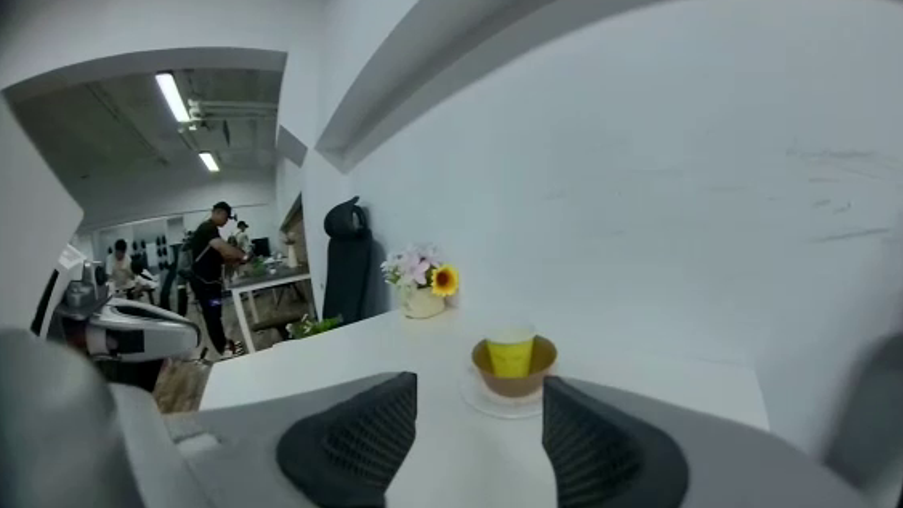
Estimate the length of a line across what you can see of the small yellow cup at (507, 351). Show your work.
Real size ~ 5.5 cm
Edges: (489, 351), (531, 351)
Size in the image = 531 - 489 = 42 px
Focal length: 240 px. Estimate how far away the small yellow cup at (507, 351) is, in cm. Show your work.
Distance = focal length * real size / size in the image = 240 * 5.5 / 42 = 31.4 cm
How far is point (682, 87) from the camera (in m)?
0.244
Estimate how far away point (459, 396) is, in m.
0.303
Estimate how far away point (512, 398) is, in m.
0.279
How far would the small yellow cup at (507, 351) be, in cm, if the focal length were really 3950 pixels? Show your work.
Distance = focal length * real size / size in the image = 3950 * 5.5 / 42 = 517.3 cm
